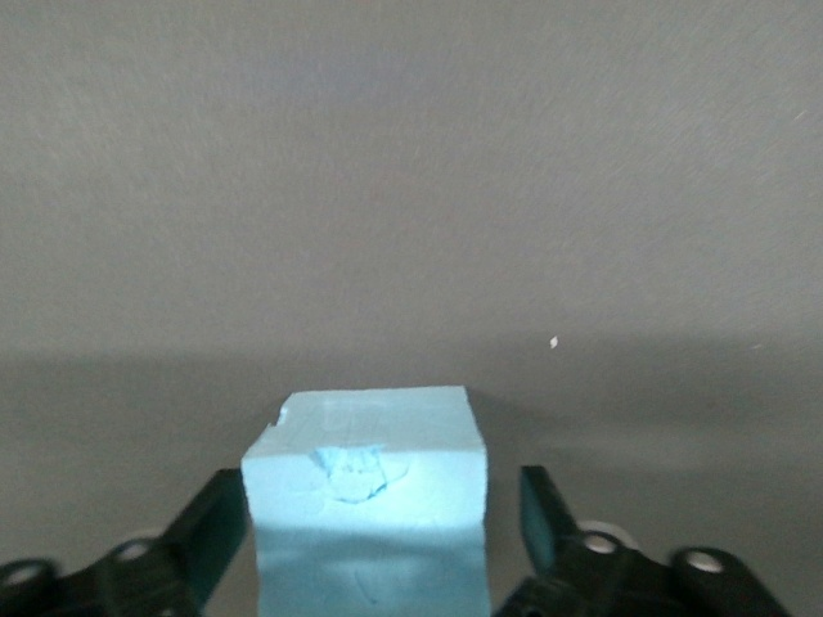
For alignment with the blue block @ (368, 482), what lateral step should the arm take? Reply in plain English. Close to 0.2 centimeters to the left.
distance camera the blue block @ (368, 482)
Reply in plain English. Approximately 12.8 centimeters.
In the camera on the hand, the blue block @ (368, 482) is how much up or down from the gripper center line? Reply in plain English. I'd say 2.2 centimeters up.
